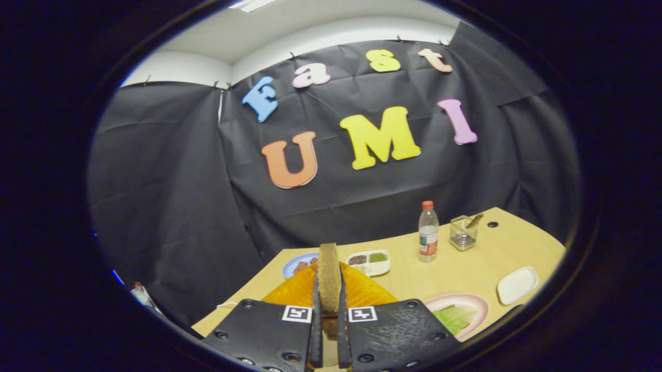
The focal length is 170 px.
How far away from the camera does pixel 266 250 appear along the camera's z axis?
884mm

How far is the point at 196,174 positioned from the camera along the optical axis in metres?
0.633

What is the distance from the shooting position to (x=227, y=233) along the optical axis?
72.4 centimetres

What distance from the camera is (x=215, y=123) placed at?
780 millimetres

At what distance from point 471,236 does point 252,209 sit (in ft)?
3.491

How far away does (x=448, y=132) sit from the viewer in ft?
2.274

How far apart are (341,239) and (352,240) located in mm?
62

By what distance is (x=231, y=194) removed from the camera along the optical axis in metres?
0.826

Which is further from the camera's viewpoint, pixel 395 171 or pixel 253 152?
pixel 253 152

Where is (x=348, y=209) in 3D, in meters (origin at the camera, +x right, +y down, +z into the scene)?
(0.066, 0.122, 0.843)

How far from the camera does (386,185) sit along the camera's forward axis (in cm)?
80.7

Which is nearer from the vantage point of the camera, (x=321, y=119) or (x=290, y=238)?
(x=321, y=119)

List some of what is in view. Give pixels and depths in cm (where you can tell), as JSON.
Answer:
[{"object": "clear plastic bottle", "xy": [429, 233]}, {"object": "round pink plate", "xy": [478, 302]}, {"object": "white divided tray", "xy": [382, 269], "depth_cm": 46.5}, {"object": "blue plate", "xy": [292, 264], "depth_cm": 61.1}]

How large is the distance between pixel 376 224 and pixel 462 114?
0.887m

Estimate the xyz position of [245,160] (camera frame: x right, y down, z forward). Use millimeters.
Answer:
(-521, -187, 853)

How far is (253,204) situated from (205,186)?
0.311 metres

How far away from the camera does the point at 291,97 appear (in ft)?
2.696

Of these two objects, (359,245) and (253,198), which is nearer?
(359,245)
